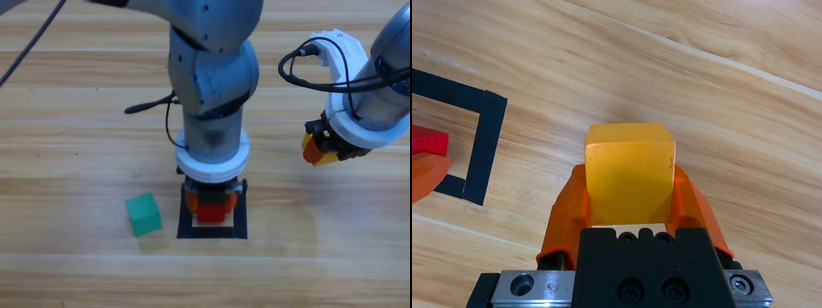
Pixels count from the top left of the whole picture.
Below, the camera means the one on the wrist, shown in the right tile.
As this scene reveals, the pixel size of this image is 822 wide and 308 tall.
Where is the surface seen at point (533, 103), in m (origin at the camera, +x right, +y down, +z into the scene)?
(-0.070, -0.048, 0.213)

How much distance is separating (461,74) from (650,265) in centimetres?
22.0

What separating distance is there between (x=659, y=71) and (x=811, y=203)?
7.54 inches

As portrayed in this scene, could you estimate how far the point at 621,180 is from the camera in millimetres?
111

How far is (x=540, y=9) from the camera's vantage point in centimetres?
19.7

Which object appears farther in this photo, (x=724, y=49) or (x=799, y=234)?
(x=799, y=234)

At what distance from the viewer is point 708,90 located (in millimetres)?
213

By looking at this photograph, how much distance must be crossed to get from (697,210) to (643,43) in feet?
0.51

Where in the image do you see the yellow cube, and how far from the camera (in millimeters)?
[630, 172], 109 millimeters

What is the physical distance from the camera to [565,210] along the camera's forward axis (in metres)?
0.10

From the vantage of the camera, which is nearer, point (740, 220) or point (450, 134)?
point (450, 134)

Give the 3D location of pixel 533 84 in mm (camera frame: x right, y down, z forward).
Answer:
(-69, -63, 210)

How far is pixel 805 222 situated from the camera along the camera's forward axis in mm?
241

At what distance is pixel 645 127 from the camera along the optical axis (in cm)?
12.5

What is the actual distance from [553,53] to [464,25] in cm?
7.3

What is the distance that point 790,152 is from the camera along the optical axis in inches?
8.88

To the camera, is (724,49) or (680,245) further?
(724,49)

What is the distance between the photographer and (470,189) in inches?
9.00
